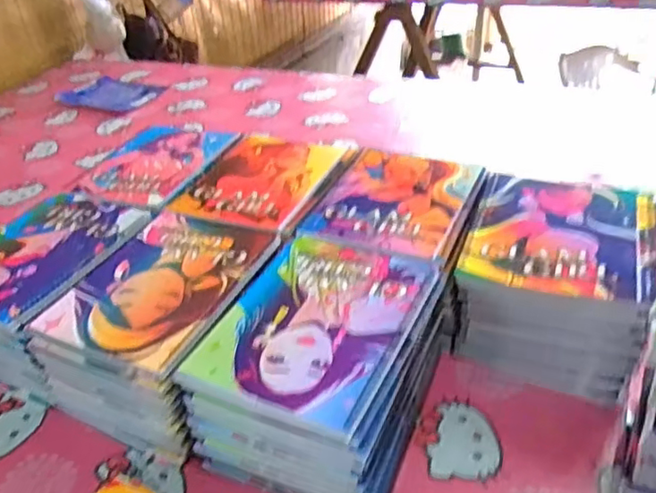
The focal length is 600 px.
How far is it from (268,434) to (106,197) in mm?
393

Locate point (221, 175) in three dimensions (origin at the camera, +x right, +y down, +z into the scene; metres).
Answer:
(-0.130, -0.087, 0.725)

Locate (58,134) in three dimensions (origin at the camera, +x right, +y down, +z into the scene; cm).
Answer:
(-53.7, -22.2, 117.5)

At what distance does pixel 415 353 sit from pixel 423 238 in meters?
0.122

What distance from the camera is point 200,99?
4.244 ft

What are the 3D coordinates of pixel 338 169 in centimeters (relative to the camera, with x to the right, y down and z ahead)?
(1.3, -9.2, 71.9)

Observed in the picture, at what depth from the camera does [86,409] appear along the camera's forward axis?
0.550m

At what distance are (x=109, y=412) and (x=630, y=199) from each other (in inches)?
21.51

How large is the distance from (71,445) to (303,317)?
25.7 centimetres

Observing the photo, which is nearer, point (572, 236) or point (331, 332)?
point (331, 332)

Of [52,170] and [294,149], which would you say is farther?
[52,170]

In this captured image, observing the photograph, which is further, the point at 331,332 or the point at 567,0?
the point at 567,0

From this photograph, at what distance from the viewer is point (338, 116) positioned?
1128mm

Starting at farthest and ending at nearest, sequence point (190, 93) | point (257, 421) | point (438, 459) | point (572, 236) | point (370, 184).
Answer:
point (190, 93) → point (370, 184) → point (572, 236) → point (438, 459) → point (257, 421)

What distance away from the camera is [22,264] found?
601 mm

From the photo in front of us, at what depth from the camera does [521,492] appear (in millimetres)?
492

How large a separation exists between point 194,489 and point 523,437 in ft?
0.950

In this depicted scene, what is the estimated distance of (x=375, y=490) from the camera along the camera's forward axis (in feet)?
1.472

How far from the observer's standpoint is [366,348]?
473 millimetres

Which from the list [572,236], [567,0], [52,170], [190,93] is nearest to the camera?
[572,236]

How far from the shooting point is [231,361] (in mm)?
471

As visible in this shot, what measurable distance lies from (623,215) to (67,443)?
0.575m

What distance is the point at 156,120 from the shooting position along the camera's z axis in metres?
1.208
